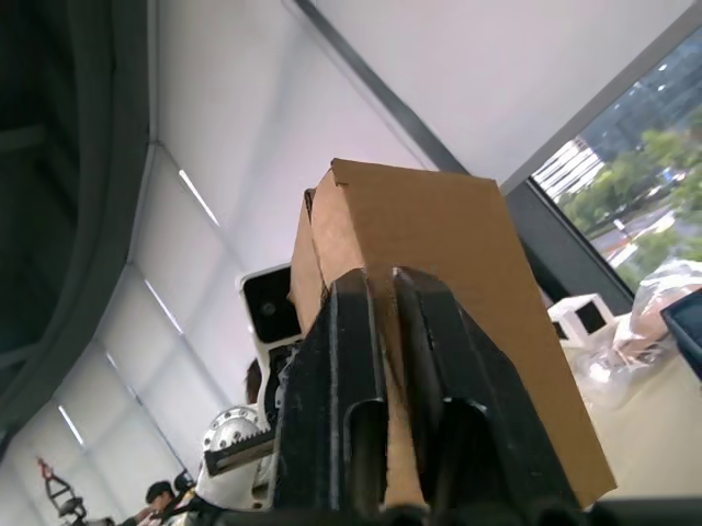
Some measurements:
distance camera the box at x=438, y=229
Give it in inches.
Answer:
Approximately 4.8 inches.
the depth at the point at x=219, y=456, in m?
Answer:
That's 0.221 metres.
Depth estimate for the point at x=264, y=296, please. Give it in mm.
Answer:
Depth: 242 millimetres.
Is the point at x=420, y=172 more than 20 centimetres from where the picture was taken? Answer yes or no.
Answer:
No.
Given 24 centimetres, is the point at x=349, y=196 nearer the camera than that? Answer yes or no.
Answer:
Yes.
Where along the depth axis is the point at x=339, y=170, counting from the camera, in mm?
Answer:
Maybe 112 millimetres.
